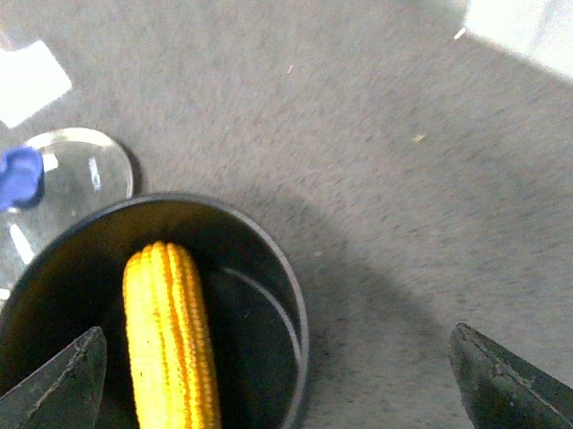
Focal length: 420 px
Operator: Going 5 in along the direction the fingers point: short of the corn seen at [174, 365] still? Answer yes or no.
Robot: No.
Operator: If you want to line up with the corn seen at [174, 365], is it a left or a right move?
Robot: Left.
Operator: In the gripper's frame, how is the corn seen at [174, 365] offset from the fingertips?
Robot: Left by 1.8 in, down by 4.2 in, forward by 3.6 in.
